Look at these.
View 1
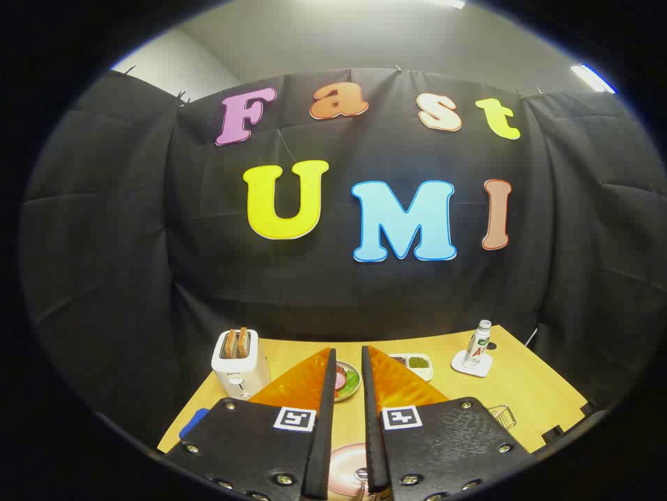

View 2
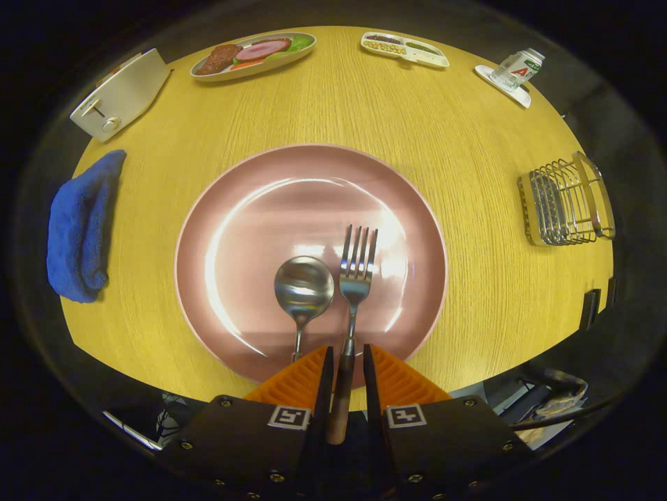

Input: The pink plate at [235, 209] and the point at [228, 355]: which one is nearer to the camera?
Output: the point at [228, 355]
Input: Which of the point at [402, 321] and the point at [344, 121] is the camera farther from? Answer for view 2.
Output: the point at [344, 121]
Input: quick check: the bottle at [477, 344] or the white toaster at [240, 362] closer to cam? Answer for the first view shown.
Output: the white toaster
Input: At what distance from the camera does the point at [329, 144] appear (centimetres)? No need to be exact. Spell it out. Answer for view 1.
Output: sixty-four centimetres
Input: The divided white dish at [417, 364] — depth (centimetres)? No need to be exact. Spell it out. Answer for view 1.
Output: fifty-nine centimetres
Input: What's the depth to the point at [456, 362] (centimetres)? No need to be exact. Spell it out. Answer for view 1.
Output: fifty-eight centimetres
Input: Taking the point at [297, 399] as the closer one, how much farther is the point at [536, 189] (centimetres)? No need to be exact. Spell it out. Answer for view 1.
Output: fifty-two centimetres
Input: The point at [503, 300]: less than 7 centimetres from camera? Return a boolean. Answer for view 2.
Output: false
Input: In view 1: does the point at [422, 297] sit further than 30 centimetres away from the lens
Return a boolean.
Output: true
